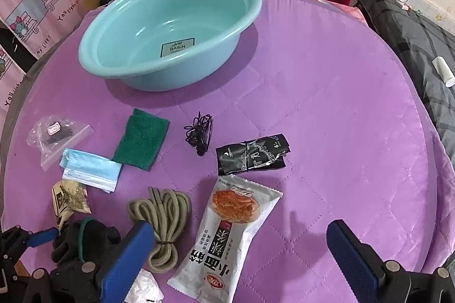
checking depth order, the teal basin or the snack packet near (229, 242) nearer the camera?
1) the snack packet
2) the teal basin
1) the snack packet

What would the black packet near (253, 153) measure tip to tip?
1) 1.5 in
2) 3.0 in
2) 3.0 in

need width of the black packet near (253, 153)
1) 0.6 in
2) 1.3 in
2) 1.3 in

